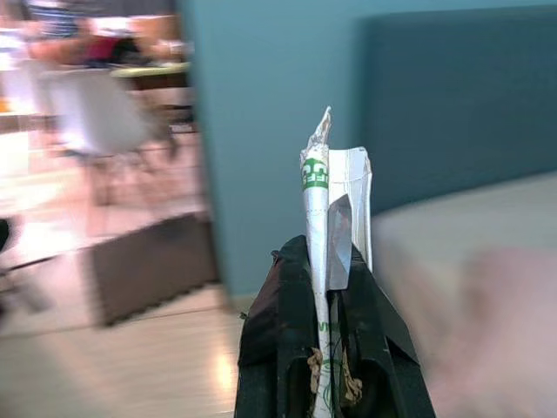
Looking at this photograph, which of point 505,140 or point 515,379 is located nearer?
point 515,379

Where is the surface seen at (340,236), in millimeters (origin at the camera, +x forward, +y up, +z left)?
(86, -8, -15)

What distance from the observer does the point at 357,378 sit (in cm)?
6.7

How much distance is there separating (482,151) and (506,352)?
0.692 meters

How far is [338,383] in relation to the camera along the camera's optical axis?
75mm

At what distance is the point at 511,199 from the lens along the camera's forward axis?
0.883 meters

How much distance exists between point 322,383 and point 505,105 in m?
1.042

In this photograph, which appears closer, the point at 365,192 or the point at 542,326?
the point at 365,192

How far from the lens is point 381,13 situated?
0.836 m

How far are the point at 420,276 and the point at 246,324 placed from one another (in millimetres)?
731

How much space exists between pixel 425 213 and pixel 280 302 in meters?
0.892

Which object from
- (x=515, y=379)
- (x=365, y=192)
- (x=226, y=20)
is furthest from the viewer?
(x=226, y=20)

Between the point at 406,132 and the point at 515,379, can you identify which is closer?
the point at 515,379

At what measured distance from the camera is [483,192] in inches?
36.87

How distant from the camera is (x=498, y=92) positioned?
0.883 meters

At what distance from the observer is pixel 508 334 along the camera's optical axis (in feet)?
1.352

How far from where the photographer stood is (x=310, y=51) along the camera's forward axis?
0.846 meters

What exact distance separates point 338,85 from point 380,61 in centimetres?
11.5

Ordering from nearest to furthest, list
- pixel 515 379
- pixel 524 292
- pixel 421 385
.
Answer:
1. pixel 421 385
2. pixel 515 379
3. pixel 524 292

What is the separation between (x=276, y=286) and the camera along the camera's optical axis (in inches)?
2.86

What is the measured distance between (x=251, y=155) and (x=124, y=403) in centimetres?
72.9

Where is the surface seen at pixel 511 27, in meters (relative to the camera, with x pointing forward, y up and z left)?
(0.834, 0.414, -0.543)

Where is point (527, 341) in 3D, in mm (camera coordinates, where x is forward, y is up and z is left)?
(392, -153, -274)
